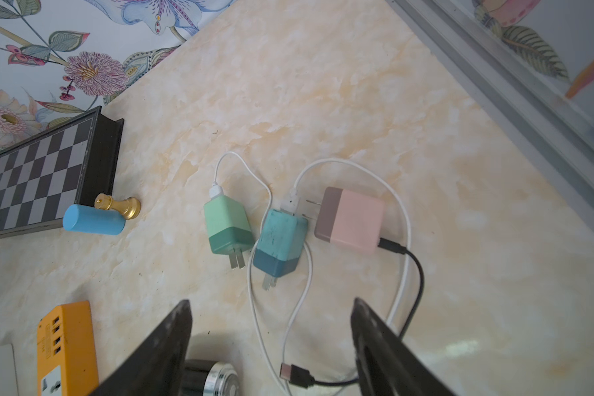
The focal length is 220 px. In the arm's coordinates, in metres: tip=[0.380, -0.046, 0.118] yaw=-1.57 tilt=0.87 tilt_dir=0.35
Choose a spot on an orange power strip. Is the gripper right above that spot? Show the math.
Orange power strip: pixel (67, 358)
Going straight down, the gripper lands at: (319, 294)
Gap right in the picture: about -0.277 m
Gap up in the picture: about -0.069 m
Picture right, in the arm's axes = (cos(yaw), sin(yaw)) = (cos(-1.57), sin(-1.57)) = (0.001, -1.000)
Picture up, in the arm's axes = (-sin(yaw), cos(yaw)) = (1.000, 0.001)
Move = gap right * picture right + gap up * picture up = -0.277 * (0.001, -1.000) + (-0.069) * (1.000, 0.001) = (-0.069, 0.277) m
Target = tip + move = (0.380, -0.046) + (-0.069, 0.277) = (0.311, 0.231) m
Length of the move = sqrt((-0.069)^2 + 0.277^2) = 0.285 m
Lined up (within 0.02 m)? 0.285 >= 0.02, so no
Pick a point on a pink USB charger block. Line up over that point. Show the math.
Pink USB charger block: pixel (352, 212)
Going straight down, the gripper lands at: (319, 294)
Gap right in the picture: about 0.034 m
Gap up in the picture: about 0.057 m
Picture right, in the arm's axes = (cos(yaw), sin(yaw)) = (cos(-1.57), sin(-1.57)) = (0.001, -1.000)
Picture up, in the arm's axes = (-sin(yaw), cos(yaw)) = (1.000, 0.001)
Move = gap right * picture right + gap up * picture up = 0.034 * (0.001, -1.000) + 0.057 * (1.000, 0.001) = (0.057, -0.034) m
Target = tip + move = (0.380, -0.046) + (0.057, -0.034) = (0.437, -0.080) m
Length of the move = sqrt(0.057^2 + (-0.034)^2) = 0.066 m
Lined up before the move (within 0.02 m)? 0.066 >= 0.02, so no
